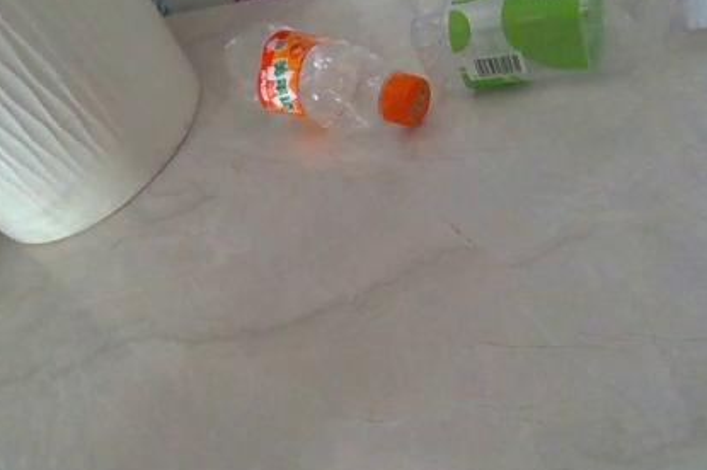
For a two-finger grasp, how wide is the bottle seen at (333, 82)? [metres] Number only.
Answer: 0.050
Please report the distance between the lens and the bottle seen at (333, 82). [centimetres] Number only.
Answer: 41.5
